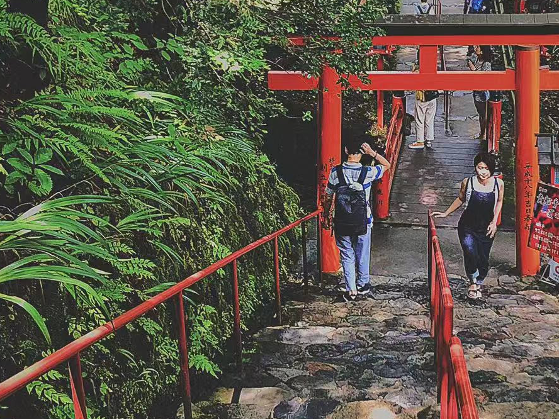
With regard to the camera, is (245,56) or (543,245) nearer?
(245,56)

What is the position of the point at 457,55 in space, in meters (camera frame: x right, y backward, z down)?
(6.76, -27.05, -5.83)

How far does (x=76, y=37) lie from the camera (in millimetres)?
4952

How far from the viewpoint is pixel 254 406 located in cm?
462

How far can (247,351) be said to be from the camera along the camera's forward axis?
5.99 meters

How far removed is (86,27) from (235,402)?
357 cm

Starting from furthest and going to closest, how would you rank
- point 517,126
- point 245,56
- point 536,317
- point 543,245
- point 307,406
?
point 517,126
point 543,245
point 536,317
point 245,56
point 307,406

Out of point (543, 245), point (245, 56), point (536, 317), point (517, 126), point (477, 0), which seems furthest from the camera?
point (477, 0)

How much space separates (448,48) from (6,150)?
26.5 meters

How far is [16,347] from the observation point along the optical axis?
3.18 metres

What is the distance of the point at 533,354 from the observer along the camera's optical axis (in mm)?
6019

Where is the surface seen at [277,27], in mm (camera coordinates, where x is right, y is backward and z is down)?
(-10, -7428, -1830)

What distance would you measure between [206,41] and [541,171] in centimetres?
604

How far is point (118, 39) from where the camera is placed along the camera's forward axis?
7.12 meters

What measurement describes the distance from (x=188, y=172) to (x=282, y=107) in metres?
2.68

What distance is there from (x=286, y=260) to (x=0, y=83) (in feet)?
18.0

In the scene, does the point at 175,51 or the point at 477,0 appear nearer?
the point at 175,51

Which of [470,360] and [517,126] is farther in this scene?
[517,126]

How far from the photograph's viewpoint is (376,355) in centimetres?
584

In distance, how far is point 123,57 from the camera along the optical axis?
239 inches

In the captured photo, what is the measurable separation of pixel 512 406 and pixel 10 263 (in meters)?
3.14

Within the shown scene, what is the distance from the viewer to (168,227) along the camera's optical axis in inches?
191

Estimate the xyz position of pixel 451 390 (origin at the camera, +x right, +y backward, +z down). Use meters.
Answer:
(0.75, -3.03, 0.79)
